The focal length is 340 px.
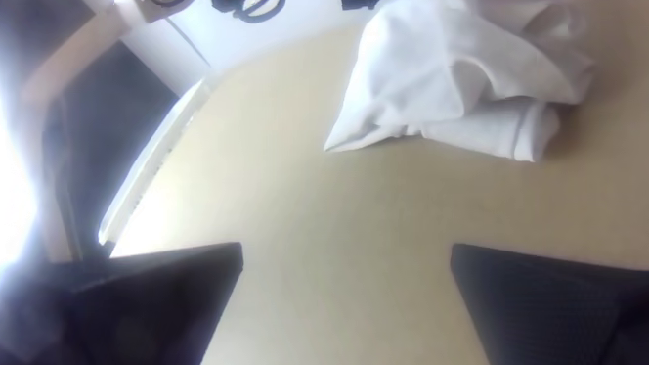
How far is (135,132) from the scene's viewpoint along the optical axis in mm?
1486

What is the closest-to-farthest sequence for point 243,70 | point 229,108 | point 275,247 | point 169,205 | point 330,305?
point 330,305 < point 275,247 < point 169,205 < point 229,108 < point 243,70

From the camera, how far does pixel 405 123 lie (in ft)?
1.011

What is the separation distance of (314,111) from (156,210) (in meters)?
0.410

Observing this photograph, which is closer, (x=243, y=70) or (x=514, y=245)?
(x=514, y=245)

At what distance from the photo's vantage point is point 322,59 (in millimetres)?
570

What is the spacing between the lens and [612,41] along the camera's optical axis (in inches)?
9.05

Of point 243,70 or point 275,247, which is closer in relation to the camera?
point 275,247

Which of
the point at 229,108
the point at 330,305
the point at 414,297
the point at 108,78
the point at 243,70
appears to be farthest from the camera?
the point at 108,78

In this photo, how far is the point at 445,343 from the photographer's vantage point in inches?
7.99

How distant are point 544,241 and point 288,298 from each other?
23.1cm

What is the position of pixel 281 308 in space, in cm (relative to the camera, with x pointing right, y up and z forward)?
(-4.3, -12.2, 30.9)

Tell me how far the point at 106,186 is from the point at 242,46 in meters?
0.950

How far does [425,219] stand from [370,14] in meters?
0.590

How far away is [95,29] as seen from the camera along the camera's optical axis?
256mm

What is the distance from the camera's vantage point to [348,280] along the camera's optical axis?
0.284 meters

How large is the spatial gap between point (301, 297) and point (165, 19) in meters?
1.219

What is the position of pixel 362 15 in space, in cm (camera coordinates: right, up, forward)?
(8.2, 38.6, 70.5)

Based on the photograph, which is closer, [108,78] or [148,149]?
[148,149]

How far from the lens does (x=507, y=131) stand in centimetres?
23.3

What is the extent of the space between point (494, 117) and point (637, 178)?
0.430 feet

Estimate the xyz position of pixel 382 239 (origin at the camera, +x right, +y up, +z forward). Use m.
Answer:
(0.050, -0.050, 0.287)

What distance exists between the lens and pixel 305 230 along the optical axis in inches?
13.78
